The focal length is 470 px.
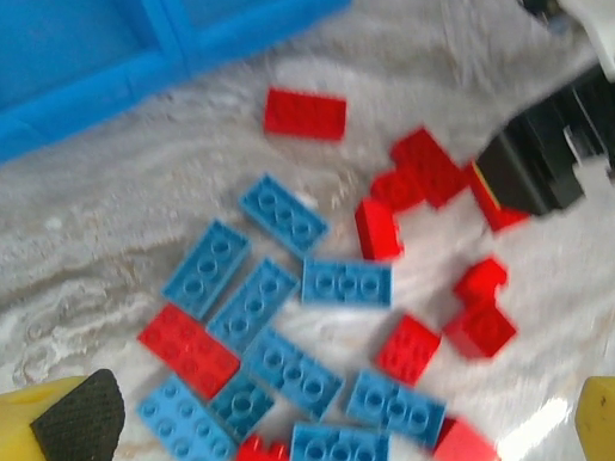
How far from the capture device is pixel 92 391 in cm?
8.8

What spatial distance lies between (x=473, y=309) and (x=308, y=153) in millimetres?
176

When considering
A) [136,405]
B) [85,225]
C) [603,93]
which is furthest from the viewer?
[85,225]

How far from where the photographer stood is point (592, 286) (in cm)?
37.0

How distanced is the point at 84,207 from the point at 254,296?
0.146 metres

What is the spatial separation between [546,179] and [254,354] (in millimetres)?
210

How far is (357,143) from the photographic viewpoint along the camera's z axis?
389 mm

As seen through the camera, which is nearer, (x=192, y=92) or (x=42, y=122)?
(x=42, y=122)

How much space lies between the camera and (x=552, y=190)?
254 mm

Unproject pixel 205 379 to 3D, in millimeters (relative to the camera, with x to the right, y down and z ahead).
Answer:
(-65, 95, 305)

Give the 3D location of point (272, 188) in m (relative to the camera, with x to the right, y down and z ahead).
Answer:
(-0.025, -0.031, 0.348)

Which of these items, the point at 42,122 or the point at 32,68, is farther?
the point at 32,68

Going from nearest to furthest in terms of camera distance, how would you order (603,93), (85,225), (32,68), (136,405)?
1. (603,93)
2. (136,405)
3. (85,225)
4. (32,68)

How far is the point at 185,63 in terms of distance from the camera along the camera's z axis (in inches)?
13.65

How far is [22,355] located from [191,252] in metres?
0.129

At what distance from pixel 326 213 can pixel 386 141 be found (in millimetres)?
84

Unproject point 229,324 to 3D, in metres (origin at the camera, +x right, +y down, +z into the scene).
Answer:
(-0.051, 0.062, 0.313)

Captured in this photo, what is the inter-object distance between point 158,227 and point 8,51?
18.7cm

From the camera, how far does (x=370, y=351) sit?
0.339m

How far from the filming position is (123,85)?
0.331 m

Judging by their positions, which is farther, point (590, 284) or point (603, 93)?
point (590, 284)

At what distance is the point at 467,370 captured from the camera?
34.1 cm

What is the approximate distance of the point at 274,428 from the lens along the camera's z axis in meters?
0.318
